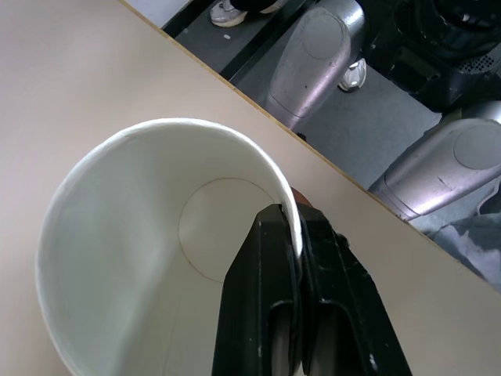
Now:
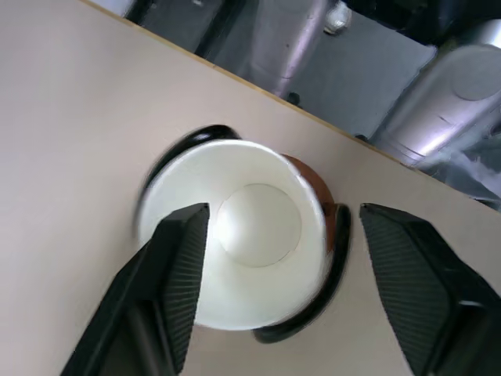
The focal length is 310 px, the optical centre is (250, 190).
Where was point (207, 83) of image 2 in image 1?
[228, 99]
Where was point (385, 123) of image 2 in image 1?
[385, 177]
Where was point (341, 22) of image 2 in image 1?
[355, 81]
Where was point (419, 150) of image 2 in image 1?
[415, 207]
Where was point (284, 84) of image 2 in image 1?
[295, 122]
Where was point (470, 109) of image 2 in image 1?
[468, 177]
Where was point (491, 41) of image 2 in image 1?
[495, 118]
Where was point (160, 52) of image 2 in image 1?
[190, 62]
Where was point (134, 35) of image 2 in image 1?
[168, 42]
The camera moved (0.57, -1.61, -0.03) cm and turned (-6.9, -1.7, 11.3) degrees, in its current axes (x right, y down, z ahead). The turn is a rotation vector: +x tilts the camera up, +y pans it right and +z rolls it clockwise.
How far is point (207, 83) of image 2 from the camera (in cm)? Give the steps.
In image 1: (228, 99)
Lens distortion: small
With the camera's turn undone = (228, 99) rotated by (6.9, 1.7, -11.3) degrees = (215, 63)
Shift in y = 63 - 83 = -20 px
Pixels from centre = 63 - 190 = -127 px
Depth = (focal length × move down - pixels from centre × move ahead) / shift = (310 × (-1.61) - (-127) × (-0.03)) / (-20) = (-499.1 - 3.81) / (-20) = -502.91 / (-20) = 25.1 cm
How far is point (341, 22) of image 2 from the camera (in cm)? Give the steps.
In image 1: (355, 81)
Lens distortion: small
With the camera's turn undone = (355, 81) rotated by (6.9, 1.7, -11.3) degrees = (343, 15)
Shift in y = 15 - 22 = -7 px, too small to triangulate
Depth ≈ 85.4 cm
